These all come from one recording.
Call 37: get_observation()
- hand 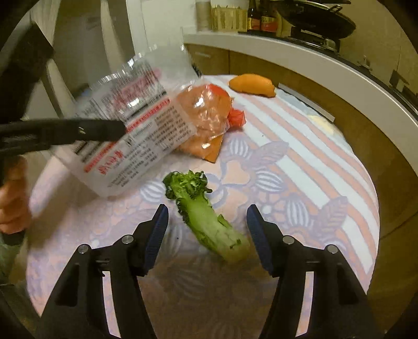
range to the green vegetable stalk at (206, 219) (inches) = 5
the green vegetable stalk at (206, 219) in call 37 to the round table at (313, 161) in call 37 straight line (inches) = 6
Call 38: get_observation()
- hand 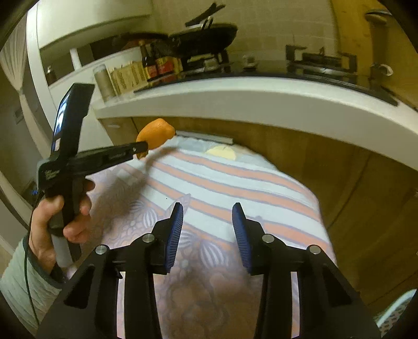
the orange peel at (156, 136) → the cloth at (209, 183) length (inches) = 5
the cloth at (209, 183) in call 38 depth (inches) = 9
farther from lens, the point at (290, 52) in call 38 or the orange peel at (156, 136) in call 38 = point at (290, 52) in call 38
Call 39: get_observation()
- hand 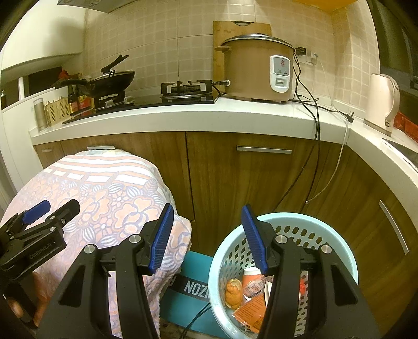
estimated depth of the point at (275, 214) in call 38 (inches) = 6
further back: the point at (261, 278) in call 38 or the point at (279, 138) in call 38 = point at (279, 138) in call 38
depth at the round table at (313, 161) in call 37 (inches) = 6
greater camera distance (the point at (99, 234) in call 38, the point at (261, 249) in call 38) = point at (99, 234) in call 38
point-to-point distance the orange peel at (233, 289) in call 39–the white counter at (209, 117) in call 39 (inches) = 15
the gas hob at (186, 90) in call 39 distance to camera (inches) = 23
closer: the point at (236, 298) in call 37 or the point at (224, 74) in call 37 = point at (236, 298) in call 37
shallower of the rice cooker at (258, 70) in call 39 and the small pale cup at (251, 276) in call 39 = small pale cup
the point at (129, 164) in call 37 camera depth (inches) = 6
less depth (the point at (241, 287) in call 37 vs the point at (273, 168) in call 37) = point at (241, 287) in call 37
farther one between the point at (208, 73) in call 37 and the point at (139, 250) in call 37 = point at (208, 73) in call 37
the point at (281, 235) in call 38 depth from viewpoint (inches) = 6
